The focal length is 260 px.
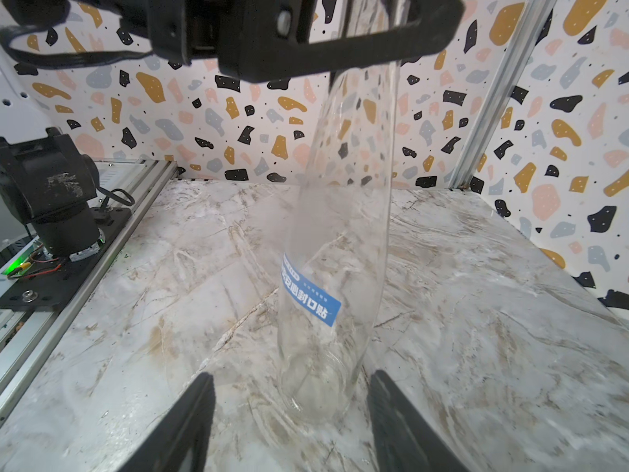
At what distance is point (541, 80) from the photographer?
1.782 feet

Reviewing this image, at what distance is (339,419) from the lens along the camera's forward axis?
245mm

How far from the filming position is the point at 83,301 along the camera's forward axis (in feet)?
0.99

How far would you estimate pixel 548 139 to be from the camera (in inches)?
20.89

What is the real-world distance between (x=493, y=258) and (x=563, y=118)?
271mm

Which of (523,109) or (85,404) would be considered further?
(523,109)

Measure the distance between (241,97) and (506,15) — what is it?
1.798 feet

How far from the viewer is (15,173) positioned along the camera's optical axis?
9.69 inches

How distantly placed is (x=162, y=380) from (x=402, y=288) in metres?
0.31

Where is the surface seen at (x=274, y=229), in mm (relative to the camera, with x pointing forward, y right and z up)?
(456, -71, 11)

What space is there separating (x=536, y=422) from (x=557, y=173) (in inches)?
16.81

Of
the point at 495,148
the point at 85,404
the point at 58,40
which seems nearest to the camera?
the point at 85,404

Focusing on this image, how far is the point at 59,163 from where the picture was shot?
0.27 metres

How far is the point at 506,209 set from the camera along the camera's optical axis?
61.2 centimetres

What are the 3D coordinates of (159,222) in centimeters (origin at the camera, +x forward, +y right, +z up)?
(43.2, -26.8, 2.2)

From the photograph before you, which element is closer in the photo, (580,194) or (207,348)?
(207,348)

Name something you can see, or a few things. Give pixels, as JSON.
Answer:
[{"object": "clear glass bottle", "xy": [345, 195]}, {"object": "blue label", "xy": [310, 297]}]

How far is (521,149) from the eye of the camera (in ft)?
1.90
